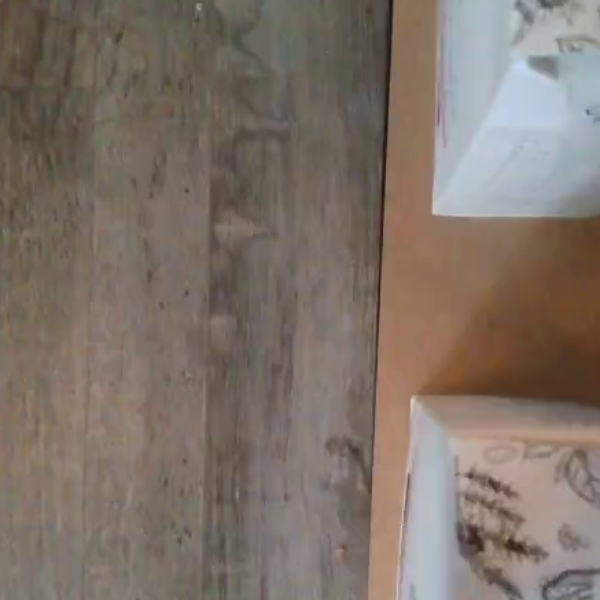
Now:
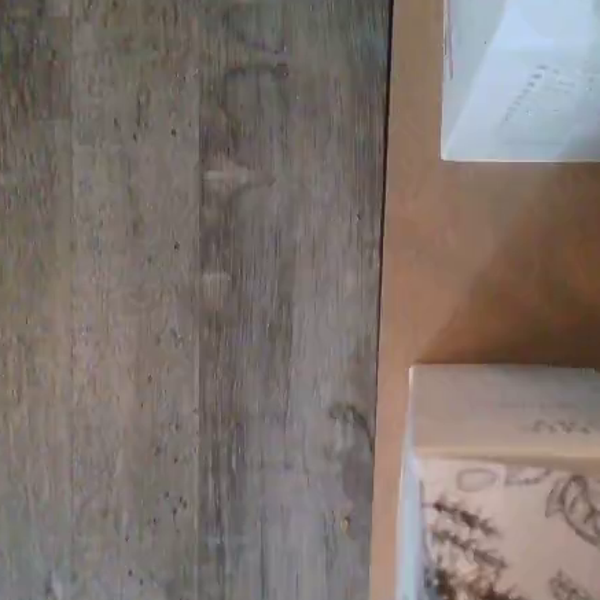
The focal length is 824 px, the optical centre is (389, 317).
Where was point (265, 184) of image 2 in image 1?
[269, 237]
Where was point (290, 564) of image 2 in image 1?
[289, 592]
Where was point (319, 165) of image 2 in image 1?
[318, 220]
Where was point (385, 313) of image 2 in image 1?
[382, 351]
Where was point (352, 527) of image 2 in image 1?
[348, 555]
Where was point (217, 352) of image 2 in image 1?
[223, 390]
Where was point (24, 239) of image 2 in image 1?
[45, 287]
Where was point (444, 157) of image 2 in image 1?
[435, 212]
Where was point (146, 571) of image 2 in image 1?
[152, 599]
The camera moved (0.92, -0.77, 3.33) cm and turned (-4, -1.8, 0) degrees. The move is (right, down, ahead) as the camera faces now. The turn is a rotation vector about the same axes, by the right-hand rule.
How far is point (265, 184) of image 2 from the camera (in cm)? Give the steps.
In image 1: (269, 237)
Lens distortion: small
Corrected for the turn = (269, 237) rotated by (4, 1.8, 0) degrees = (294, 179)
Shift in x = 294 − 265 = 29 px
Pixels from centre = 294 − 389 = -95 px
Depth = (focal length × move right − pixels from centre × move ahead) / shift = (824 × 0.92 − (-95) × 3.33) / 29 = (758.08 − (-316.35)) / 29 = 1074.43 / 29 = 37.0 cm
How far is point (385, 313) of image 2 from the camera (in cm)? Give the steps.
In image 1: (382, 351)
Lens distortion: small
Corrected for the turn = (382, 351) rotated by (4, 1.8, 0) degrees = (408, 293)
Shift in x = 408 − 385 = 23 px
Pixels from centre = 408 − 389 = 19 px
Depth = (focal length × move right − pixels from centre × move ahead) / shift = (824 × 0.92 − 19 × 3.33) / 23 = (758.08 − 63.27) / 23 = 694.81 / 23 = 30.2 cm
